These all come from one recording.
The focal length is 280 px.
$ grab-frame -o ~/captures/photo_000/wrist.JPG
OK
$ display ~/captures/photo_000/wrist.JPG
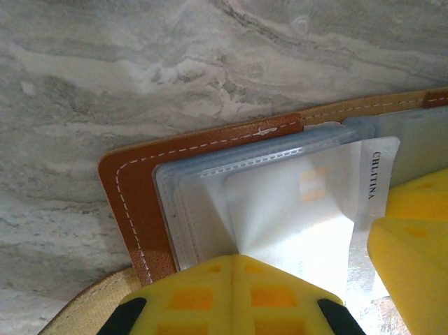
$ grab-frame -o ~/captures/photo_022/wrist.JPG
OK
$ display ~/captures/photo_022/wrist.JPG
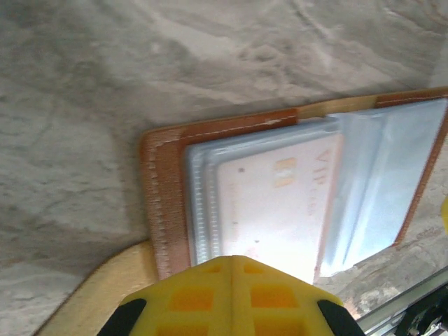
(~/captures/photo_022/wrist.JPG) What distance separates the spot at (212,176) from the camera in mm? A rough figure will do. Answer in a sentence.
The distance from the camera to the spot at (212,176) comes out to 89 mm.

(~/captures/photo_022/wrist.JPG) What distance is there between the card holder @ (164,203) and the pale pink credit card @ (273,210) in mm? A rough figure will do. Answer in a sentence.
The straight-line distance between the card holder @ (164,203) and the pale pink credit card @ (273,210) is 42 mm.

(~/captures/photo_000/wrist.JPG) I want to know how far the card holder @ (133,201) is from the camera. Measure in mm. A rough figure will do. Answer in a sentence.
Looking through the camera, the card holder @ (133,201) is about 76 mm away.

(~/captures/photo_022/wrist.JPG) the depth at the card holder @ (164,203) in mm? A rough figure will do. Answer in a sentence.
Measured from the camera, the card holder @ (164,203) is 90 mm away.

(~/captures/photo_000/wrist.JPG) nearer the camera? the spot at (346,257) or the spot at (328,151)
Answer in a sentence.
Of the spot at (346,257) and the spot at (328,151), the shallower in depth is the spot at (328,151).

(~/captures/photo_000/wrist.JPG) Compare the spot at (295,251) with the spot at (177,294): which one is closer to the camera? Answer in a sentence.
The spot at (295,251) and the spot at (177,294) differ in depth, and the closer of them is the spot at (177,294).

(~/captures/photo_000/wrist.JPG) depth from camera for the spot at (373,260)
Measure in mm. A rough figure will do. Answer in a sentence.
The camera sees the spot at (373,260) at a depth of 93 mm.

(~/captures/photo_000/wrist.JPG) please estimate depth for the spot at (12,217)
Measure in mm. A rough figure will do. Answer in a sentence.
Judging by eye, the spot at (12,217) is 71 mm from the camera.

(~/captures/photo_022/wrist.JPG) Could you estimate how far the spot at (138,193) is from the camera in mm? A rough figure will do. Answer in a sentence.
The spot at (138,193) has a depth from the camera of 90 mm.

